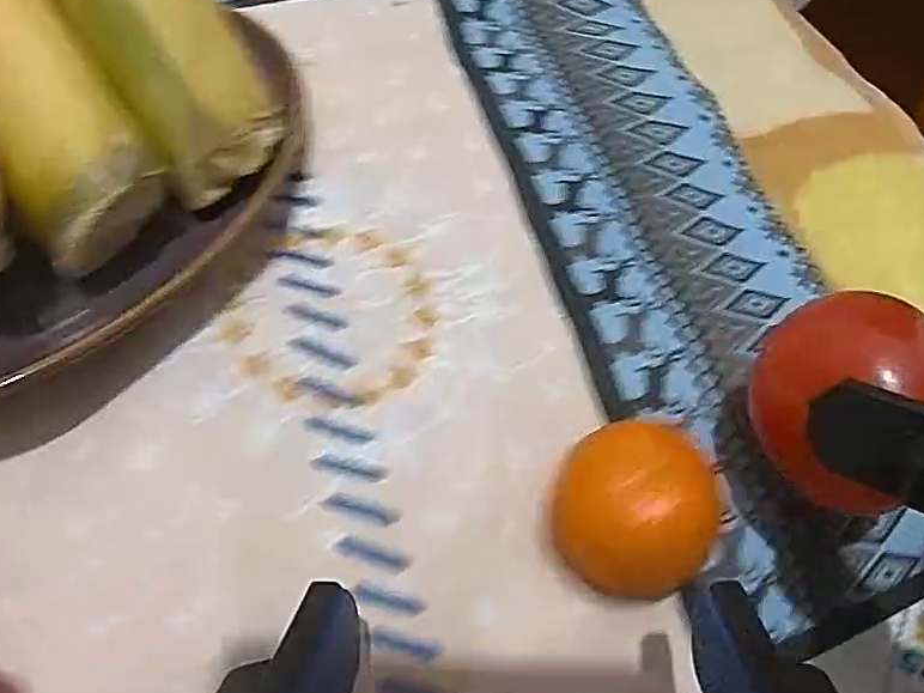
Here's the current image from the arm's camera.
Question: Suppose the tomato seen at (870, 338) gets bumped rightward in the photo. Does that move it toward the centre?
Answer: No.

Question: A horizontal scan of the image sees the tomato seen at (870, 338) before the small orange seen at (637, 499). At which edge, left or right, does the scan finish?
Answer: Left.

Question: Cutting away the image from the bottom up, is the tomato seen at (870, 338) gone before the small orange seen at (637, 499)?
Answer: No.

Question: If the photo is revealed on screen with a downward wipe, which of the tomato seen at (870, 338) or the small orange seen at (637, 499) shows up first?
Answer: The tomato.

